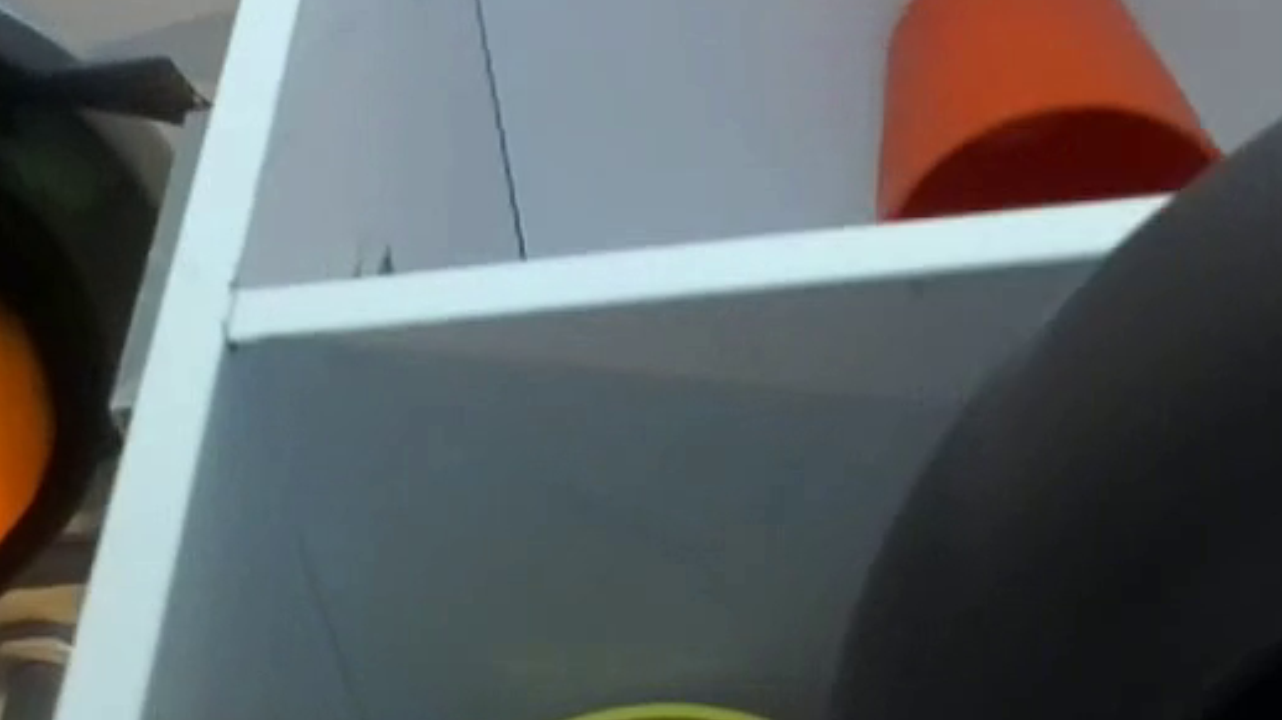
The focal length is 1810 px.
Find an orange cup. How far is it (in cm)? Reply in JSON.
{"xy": [1045, 80], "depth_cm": 37.6}
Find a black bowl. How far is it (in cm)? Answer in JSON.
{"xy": [1253, 402], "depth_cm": 11.7}
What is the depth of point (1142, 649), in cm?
11.7
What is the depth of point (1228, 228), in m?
0.129
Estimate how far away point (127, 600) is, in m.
0.184
